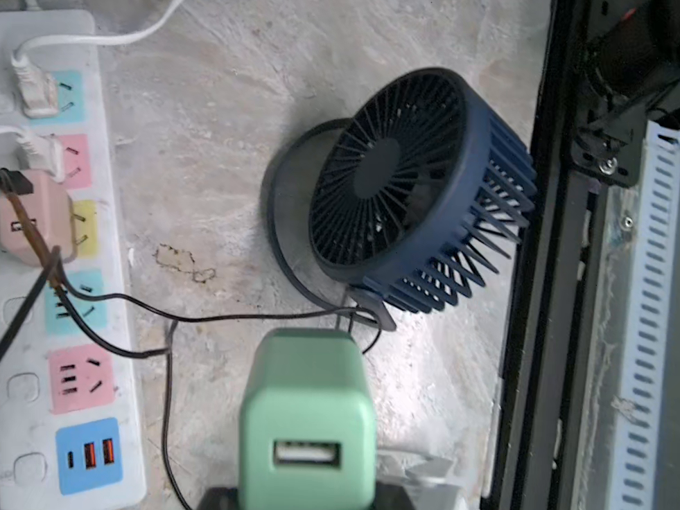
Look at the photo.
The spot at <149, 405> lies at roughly 29.9 centimetres from the camera.
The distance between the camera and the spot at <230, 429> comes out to 31.1 centimetres.
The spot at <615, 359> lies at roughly 39.6 centimetres from the camera.
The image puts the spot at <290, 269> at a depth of 33.3 centimetres.
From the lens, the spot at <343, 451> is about 7.7 centimetres away.
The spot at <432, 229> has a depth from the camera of 23.3 centimetres.
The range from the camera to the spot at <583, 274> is 40.8 centimetres.
